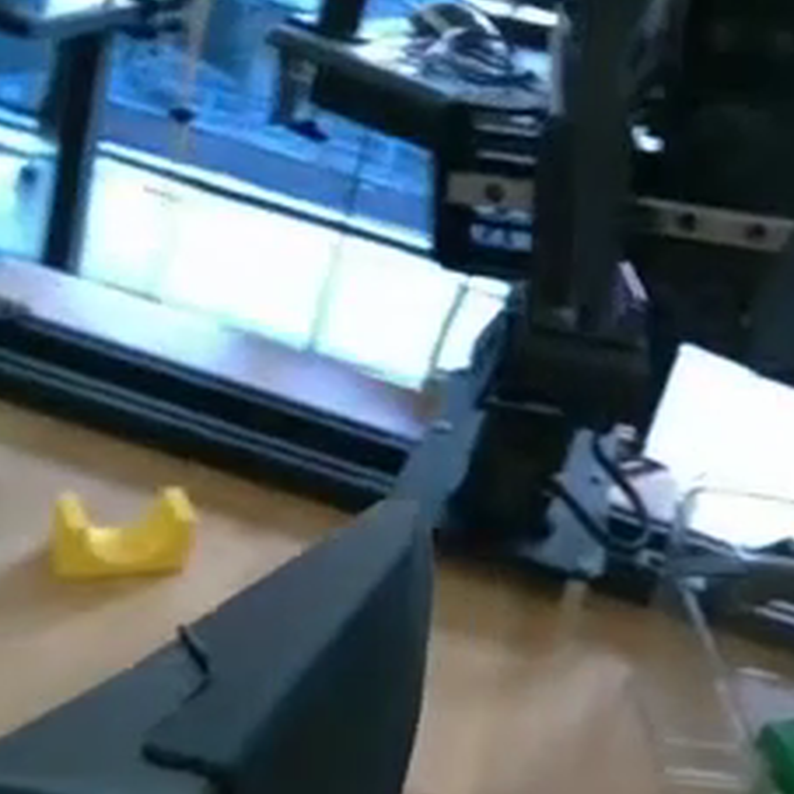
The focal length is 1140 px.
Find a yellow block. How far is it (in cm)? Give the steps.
Position in the image: (89, 550)
Edge pixels: (48, 538), (195, 529)
Apparent size = √((195 − 48)² + (538 − 529)²) = 147 px
Physical size ≈ 6.7 cm
Distance from the camera = focal length × physical size ÷ apparent size = 1140 × 6.7 ÷ 147 = 52.0 cm
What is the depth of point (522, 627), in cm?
60.7
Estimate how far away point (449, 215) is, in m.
0.379
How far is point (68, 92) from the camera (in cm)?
210.6
